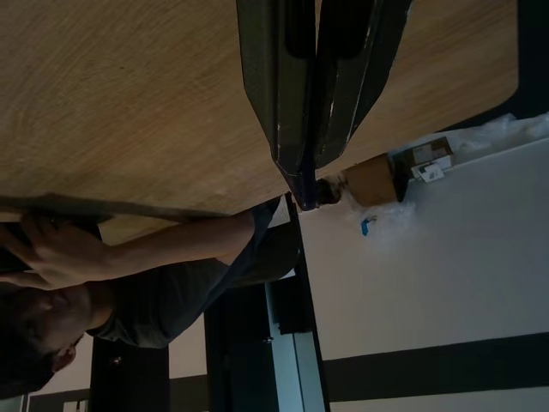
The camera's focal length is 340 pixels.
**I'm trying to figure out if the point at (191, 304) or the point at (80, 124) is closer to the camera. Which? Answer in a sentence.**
Checking the point at (191, 304) against the point at (80, 124), the one with less depth is the point at (80, 124).

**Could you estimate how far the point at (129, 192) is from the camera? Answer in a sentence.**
In this image, the depth of the point at (129, 192) is roughly 0.465 meters.

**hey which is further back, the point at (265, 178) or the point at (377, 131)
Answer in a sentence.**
Comparing the point at (377, 131) and the point at (265, 178), the more distant object is the point at (265, 178).

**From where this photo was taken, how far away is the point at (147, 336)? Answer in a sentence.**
Along the camera's viewing axis, the point at (147, 336) is 0.721 meters out.

